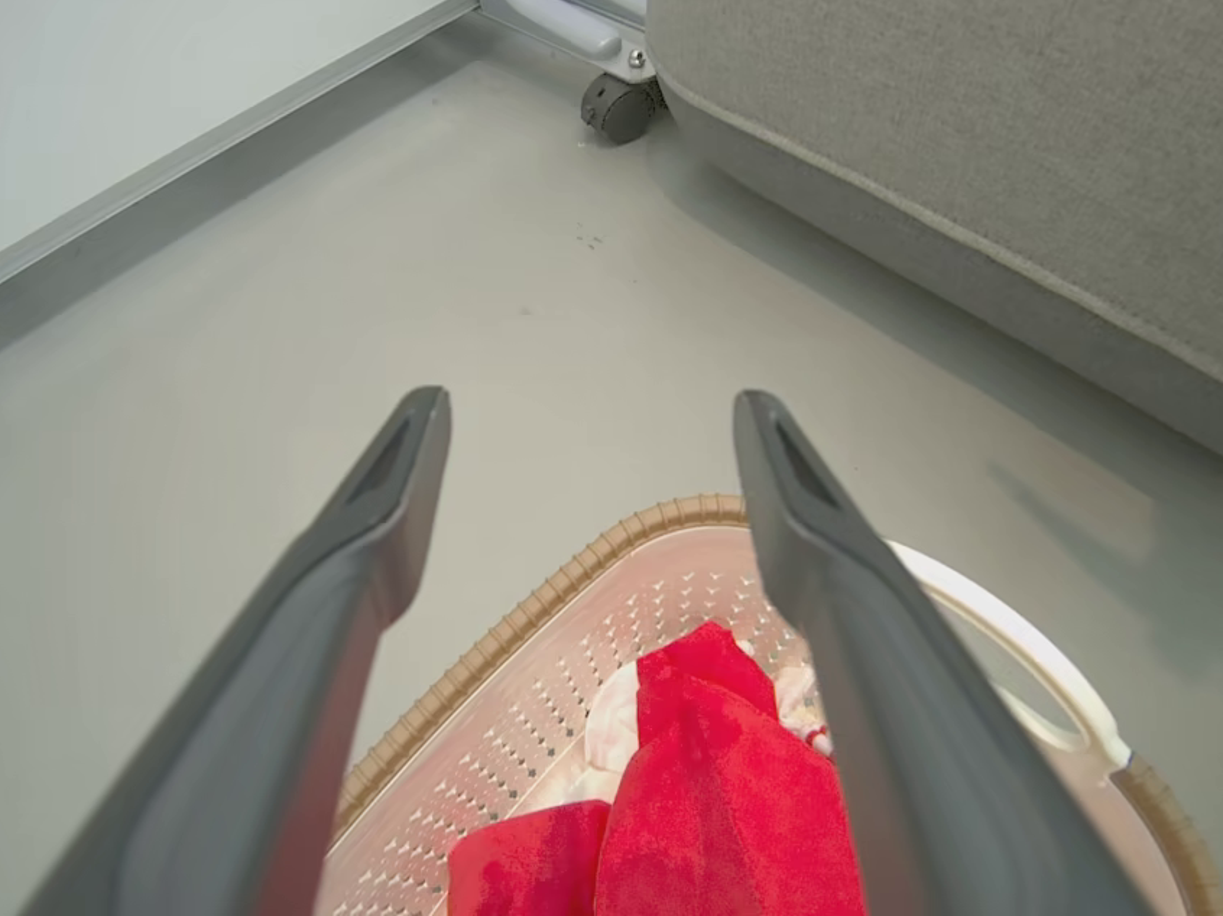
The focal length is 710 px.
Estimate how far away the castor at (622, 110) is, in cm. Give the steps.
True span ≈ 6.0 cm
Edges: (581, 105), (653, 115)
Span in the image = sqrt((653 - 581)^2 + (115 - 105)^2) = 73 px
Distance = focal length * true span / span in the image = 710 * 6.0 / 73 = 58.4 cm
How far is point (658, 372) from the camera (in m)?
0.461
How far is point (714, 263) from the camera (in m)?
0.514
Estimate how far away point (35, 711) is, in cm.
35.8
